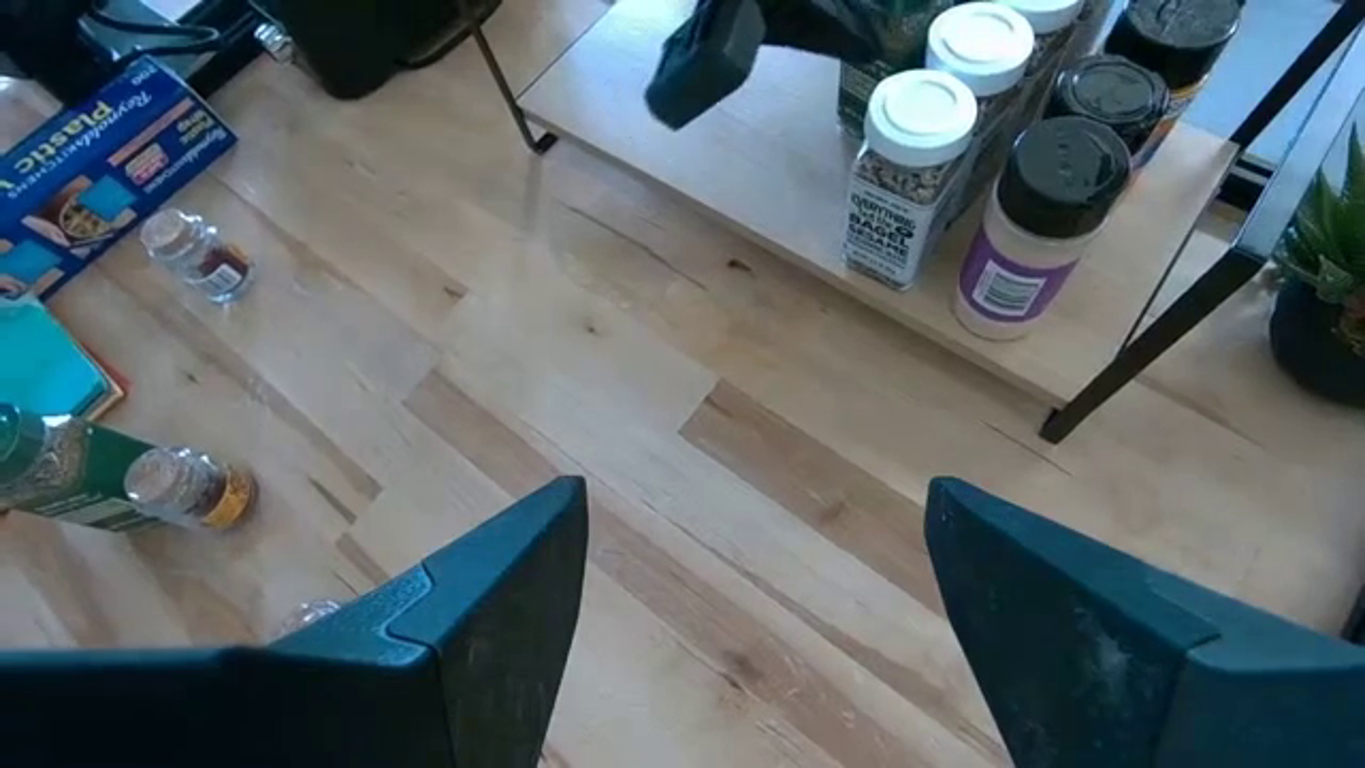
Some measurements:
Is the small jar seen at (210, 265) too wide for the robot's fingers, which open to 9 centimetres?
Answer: no
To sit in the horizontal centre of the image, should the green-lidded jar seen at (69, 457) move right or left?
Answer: right
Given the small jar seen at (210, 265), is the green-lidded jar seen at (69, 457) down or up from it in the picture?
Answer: down
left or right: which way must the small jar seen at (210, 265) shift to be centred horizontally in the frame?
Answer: right
